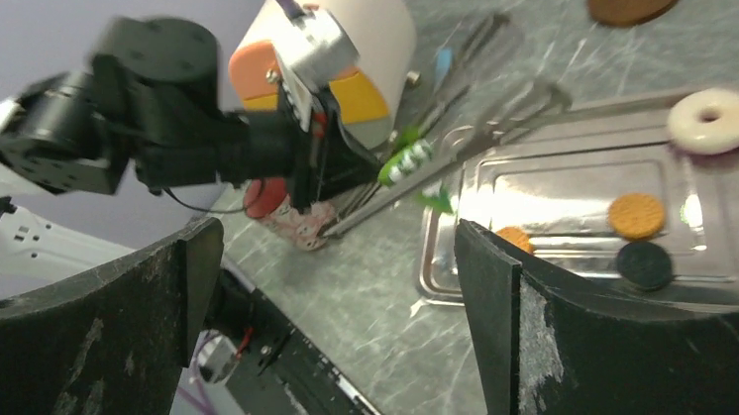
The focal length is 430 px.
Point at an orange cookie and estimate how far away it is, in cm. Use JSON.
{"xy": [636, 209], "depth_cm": 42.9}
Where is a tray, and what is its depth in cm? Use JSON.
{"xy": [540, 186], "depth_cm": 51.1}
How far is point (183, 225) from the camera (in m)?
0.855
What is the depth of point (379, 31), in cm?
57.0
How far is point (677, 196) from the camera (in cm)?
42.7
